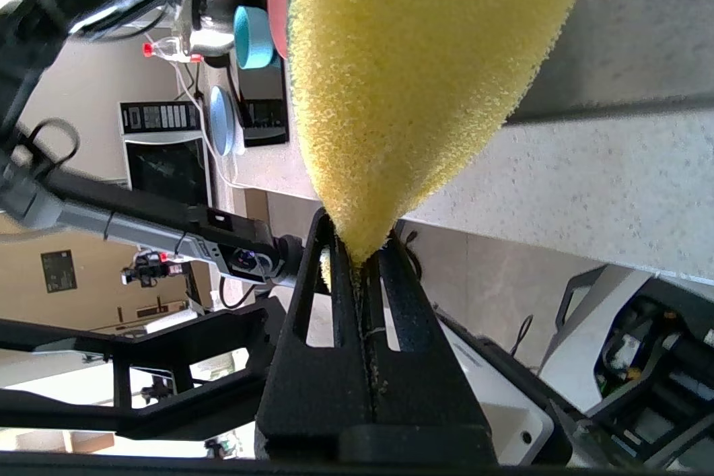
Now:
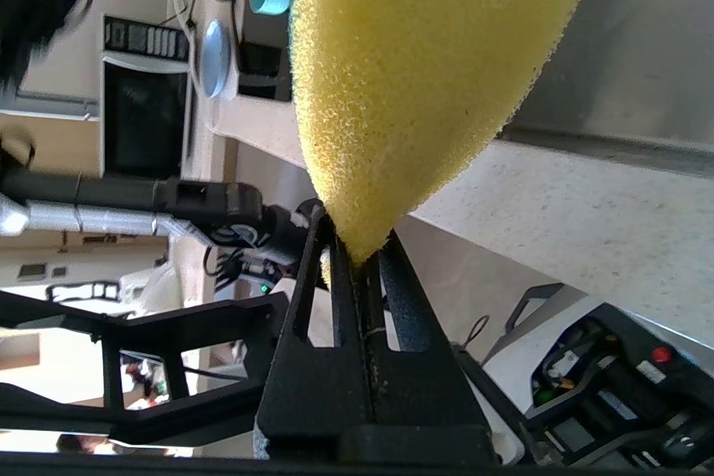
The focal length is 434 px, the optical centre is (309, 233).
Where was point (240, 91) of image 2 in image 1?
[248, 144]
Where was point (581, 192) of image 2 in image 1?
[538, 153]
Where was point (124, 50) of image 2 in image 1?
[142, 130]
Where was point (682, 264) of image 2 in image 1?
[637, 195]
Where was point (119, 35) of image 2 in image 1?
[136, 117]
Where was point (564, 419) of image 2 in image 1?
[639, 411]
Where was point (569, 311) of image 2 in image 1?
[616, 293]
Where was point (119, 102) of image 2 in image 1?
[145, 177]
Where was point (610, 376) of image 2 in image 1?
[679, 356]
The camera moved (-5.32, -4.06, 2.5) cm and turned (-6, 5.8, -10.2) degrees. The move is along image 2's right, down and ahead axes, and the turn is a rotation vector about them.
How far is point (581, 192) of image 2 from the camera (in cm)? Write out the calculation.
Same point in image 1: (538, 153)
Lens distortion: small
Corrected for the turn = (538, 153) rotated by (6, -5.8, 10.2) degrees = (502, 148)
Shift in x = 502 - 581 = -79 px
Pixels from centre = 502 - 309 = 193 px
Depth = (focal length * move right - pixels from centre * move ahead) / shift = (434 * (-5.32) - 193 * 2.5) / (-79) = (-2308.88 - 482.5) / (-79) = -2791.38 / (-79) = 35.3 cm
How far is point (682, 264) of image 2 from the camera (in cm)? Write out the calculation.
Same point in image 1: (637, 195)
Lens distortion: too large to triangulate
Depth: about 28.7 cm
